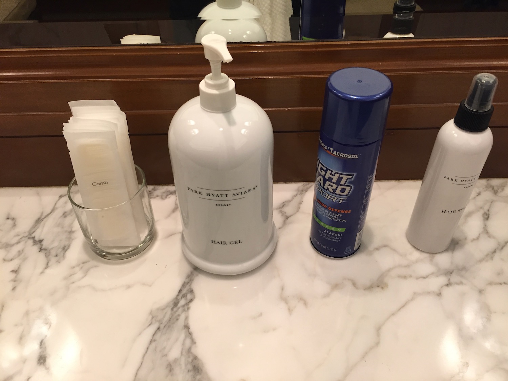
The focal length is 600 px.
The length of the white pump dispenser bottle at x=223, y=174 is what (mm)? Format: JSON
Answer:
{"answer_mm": 210}
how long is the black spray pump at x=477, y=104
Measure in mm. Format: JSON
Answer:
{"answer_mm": 54}
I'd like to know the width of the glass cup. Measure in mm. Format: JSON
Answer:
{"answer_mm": 80}
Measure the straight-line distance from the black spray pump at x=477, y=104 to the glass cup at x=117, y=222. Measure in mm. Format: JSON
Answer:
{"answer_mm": 357}
